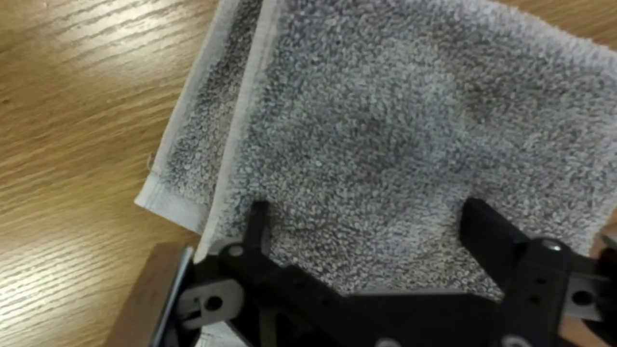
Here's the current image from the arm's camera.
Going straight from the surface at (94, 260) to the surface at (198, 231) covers 5.4 centimeters.
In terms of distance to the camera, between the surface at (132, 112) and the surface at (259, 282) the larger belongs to the surface at (132, 112).
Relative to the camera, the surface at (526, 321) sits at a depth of 7.5 centimeters.
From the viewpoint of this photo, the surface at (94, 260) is 17.0 centimeters away.
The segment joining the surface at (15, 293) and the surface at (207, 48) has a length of 15.2 centimeters.
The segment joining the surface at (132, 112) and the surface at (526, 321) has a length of 15.5 centimeters.
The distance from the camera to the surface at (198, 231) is 16.3 centimeters.
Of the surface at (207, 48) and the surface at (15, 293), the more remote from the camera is the surface at (15, 293).
